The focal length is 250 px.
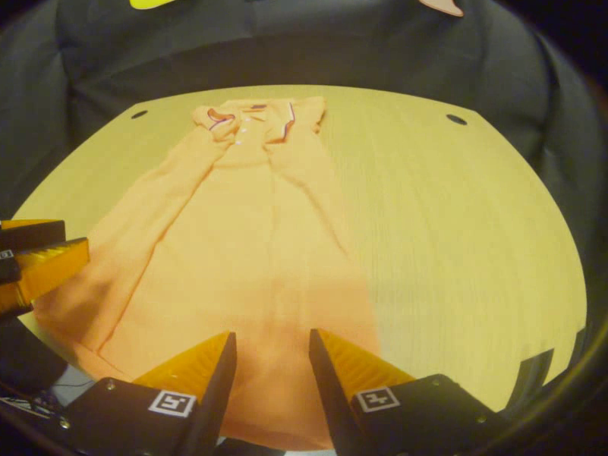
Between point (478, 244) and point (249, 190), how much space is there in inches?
10.67

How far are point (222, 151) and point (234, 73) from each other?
43.8 centimetres

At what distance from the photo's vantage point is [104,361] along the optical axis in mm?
126

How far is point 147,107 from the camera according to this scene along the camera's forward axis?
0.54 metres

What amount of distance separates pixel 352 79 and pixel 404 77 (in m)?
0.15

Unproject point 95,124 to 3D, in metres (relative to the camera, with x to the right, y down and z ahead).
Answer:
(-0.854, -0.510, 0.645)

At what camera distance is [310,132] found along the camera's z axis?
33.2 centimetres

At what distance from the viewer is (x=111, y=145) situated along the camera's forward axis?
15.24 inches

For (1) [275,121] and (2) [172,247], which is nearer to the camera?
(2) [172,247]

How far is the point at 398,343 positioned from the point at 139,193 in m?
0.35

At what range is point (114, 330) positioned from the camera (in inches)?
5.90

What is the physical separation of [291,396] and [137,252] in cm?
21.1

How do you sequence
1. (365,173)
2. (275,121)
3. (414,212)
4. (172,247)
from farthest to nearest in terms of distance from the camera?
1. (275,121)
2. (365,173)
3. (414,212)
4. (172,247)

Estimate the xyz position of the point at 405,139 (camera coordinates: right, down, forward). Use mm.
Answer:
(173, -164, 354)

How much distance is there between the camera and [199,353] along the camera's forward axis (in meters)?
0.10

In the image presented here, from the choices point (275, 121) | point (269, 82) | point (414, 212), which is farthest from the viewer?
point (269, 82)

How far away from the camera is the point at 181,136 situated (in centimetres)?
37.5

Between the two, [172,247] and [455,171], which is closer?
[172,247]

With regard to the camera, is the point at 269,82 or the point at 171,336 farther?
the point at 269,82

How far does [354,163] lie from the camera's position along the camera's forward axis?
30.1 centimetres

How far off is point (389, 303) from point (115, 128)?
0.73 meters

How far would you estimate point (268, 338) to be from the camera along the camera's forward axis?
6.32 inches

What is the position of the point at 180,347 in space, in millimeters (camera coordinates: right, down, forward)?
(-93, 107, 151)
